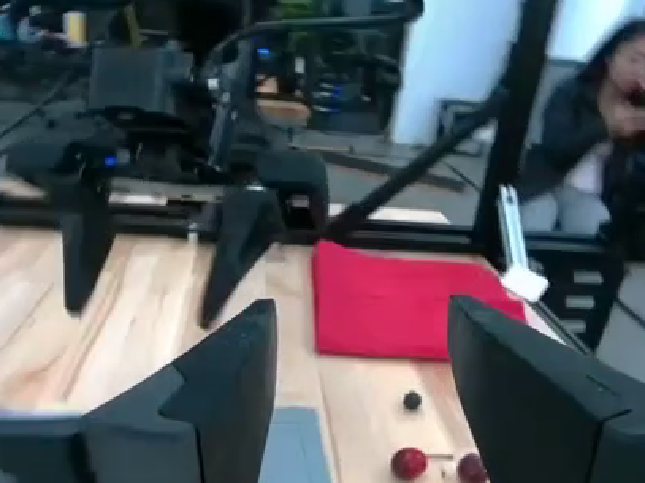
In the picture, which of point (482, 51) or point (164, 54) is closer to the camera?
point (164, 54)

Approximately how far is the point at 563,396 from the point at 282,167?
0.755 ft

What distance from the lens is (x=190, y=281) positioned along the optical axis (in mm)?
586

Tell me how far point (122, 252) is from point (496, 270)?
1.636 ft

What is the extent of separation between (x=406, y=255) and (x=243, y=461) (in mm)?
667

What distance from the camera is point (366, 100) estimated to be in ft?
7.007

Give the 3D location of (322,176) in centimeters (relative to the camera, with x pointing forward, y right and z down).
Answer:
(28.1, 0.0, -3.6)

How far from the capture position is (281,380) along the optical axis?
0.444 m

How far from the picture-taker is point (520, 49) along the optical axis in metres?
0.665

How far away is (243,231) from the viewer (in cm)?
27.8

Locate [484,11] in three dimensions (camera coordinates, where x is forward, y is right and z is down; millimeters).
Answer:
(4440, 1407, -2006)

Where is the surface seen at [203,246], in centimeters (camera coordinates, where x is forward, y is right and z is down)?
(67.7, -15.8, 0.6)

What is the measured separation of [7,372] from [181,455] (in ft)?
1.418

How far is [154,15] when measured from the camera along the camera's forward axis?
0.890ft

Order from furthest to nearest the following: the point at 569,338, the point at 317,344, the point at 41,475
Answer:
the point at 569,338 > the point at 317,344 > the point at 41,475

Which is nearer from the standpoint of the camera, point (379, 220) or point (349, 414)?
point (349, 414)

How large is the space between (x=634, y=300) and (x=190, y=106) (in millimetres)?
3127

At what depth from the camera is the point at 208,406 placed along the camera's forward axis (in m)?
0.063

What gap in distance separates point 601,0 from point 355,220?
4.035 metres

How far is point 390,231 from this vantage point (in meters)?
0.765

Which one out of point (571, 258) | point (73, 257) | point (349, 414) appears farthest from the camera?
point (571, 258)

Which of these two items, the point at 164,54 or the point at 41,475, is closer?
the point at 41,475

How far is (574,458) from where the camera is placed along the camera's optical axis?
0.210 feet
